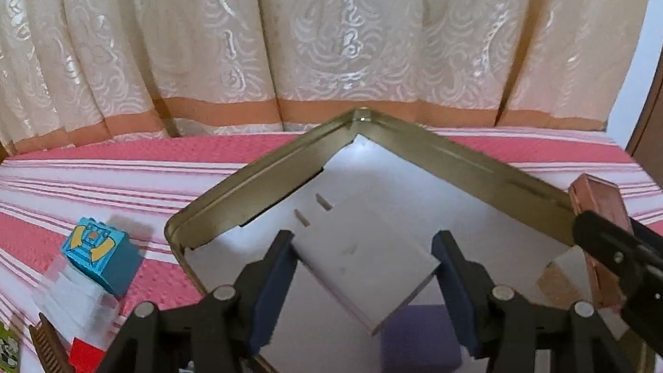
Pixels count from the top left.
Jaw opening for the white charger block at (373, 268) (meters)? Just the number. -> 0.033
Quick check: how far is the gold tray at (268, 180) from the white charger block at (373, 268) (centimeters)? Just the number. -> 13.5
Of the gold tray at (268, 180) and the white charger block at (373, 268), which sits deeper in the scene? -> gold tray
